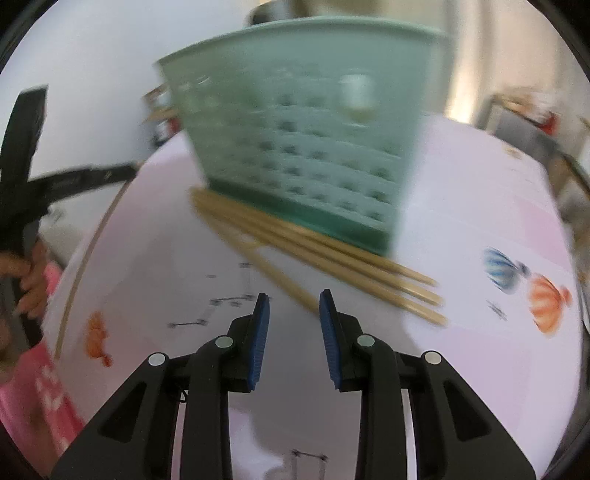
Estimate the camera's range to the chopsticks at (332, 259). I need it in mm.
159 millimetres

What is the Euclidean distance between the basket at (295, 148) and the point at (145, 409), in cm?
14.1 centimetres

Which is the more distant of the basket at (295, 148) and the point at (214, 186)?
The point at (214, 186)

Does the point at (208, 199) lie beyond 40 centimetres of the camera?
No

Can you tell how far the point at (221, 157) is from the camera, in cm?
17.5 centimetres

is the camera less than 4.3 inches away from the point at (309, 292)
No

